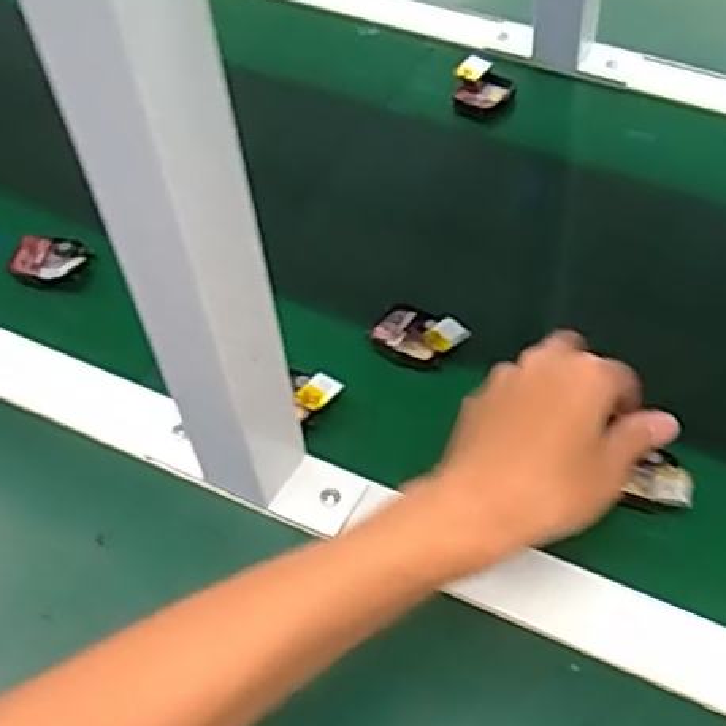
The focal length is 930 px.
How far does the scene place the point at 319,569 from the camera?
35.5cm

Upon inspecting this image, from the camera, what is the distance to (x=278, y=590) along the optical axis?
13.67 inches

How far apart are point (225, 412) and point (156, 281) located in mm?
84

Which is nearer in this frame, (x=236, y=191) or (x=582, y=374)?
(x=236, y=191)

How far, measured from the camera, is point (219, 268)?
0.376 meters

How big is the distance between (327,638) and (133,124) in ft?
0.623

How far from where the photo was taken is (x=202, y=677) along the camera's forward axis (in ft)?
1.050

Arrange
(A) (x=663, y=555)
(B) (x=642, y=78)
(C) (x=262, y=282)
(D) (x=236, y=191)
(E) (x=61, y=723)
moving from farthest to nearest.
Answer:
1. (B) (x=642, y=78)
2. (A) (x=663, y=555)
3. (C) (x=262, y=282)
4. (D) (x=236, y=191)
5. (E) (x=61, y=723)

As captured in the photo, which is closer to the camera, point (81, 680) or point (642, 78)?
point (81, 680)

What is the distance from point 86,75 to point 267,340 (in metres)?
0.146

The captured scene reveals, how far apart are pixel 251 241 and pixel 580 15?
1.366 feet

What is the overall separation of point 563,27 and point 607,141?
0.090 metres

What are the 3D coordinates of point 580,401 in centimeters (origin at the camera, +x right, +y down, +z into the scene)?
(9.9, 1.8, 41.4)

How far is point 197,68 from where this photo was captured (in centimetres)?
32.2

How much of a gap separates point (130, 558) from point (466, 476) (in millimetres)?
320

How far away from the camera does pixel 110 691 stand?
0.312 metres

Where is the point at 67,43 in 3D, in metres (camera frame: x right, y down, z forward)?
(-0.090, -0.098, 0.305)

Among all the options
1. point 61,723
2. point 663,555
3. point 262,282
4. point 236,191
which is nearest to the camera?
point 61,723

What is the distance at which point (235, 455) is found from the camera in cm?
46.2

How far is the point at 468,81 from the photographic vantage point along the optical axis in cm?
70.5

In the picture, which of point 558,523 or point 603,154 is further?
point 603,154

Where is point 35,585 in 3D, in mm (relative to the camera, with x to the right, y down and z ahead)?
(-204, 140, 596)

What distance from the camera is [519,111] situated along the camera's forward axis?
0.711 meters
